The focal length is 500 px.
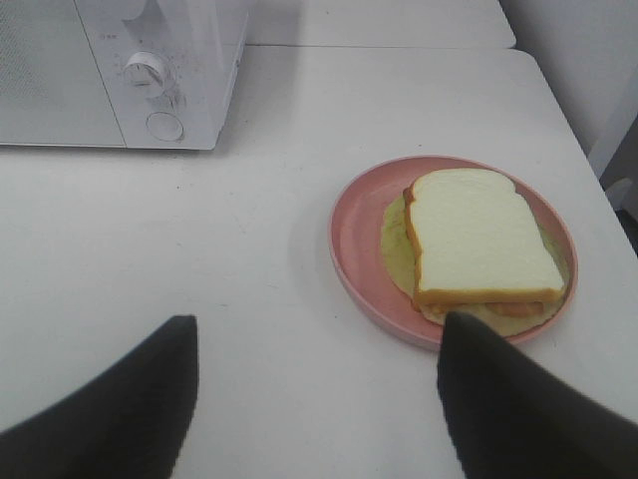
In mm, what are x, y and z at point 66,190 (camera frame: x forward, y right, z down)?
(508, -255, -30)

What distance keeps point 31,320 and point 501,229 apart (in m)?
0.390

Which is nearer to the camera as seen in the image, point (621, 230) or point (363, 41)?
point (621, 230)

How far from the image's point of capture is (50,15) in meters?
0.420

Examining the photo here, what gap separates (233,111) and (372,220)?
0.238 meters

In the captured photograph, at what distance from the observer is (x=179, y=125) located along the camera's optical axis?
19.75 inches

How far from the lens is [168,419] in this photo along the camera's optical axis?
9.8 cm

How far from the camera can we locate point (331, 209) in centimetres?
49.0

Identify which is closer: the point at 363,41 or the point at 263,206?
the point at 263,206

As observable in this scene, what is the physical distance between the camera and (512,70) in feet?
2.175

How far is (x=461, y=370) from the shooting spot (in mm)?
107

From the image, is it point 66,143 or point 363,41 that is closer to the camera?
point 66,143

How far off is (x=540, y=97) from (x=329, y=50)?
283 mm

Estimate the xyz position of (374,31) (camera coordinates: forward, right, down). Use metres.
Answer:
(0.729, 0.081, -0.275)

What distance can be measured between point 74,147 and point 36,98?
0.077 metres

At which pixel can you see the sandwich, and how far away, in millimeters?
[478,235], 406 millimeters

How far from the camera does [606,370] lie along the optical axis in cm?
37.7

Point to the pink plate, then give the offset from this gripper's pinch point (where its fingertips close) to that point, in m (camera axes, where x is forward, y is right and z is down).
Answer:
(344, 214), offset (0.343, 0.024, -0.037)

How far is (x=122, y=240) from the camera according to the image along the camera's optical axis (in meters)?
0.463
